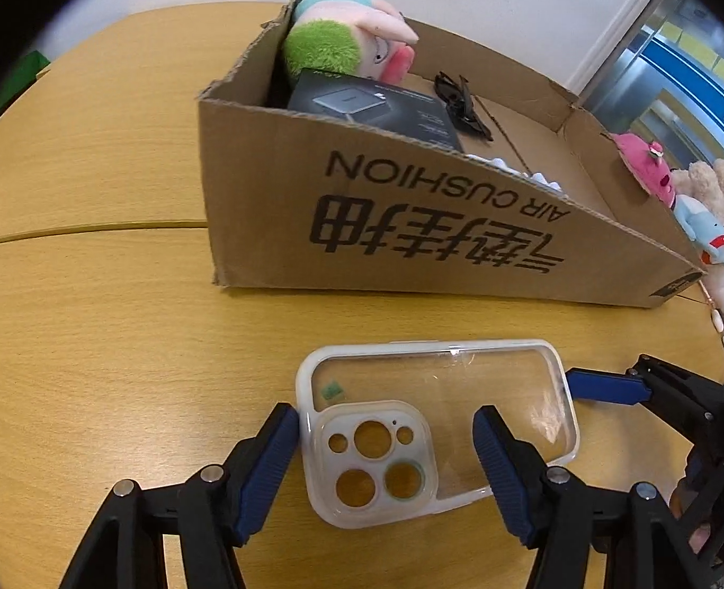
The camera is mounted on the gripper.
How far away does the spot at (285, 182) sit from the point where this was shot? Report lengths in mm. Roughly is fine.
Approximately 91 mm.
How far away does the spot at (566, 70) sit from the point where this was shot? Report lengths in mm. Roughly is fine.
Approximately 696 mm.
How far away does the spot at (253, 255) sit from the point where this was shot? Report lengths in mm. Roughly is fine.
Approximately 121 mm.
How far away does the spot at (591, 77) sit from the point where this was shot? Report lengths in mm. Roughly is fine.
Approximately 689 mm.
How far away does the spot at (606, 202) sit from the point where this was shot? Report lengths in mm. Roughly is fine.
Approximately 339 mm.
